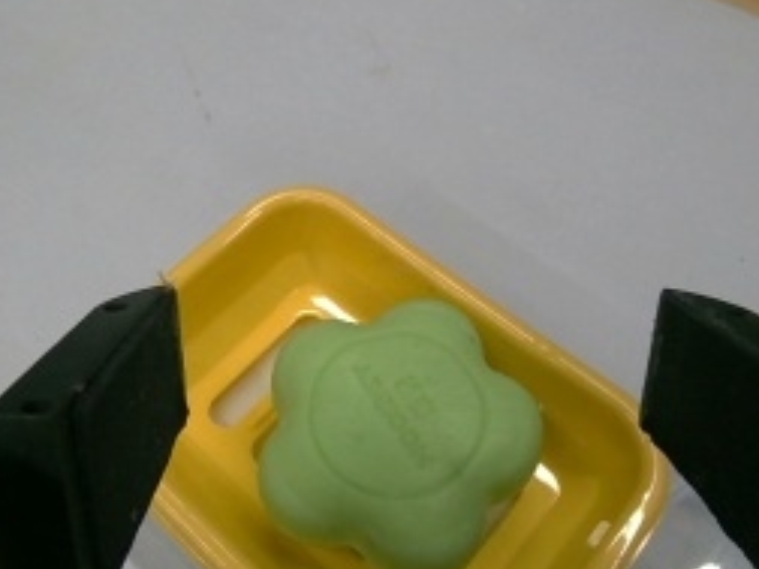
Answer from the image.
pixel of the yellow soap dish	(x=323, y=254)
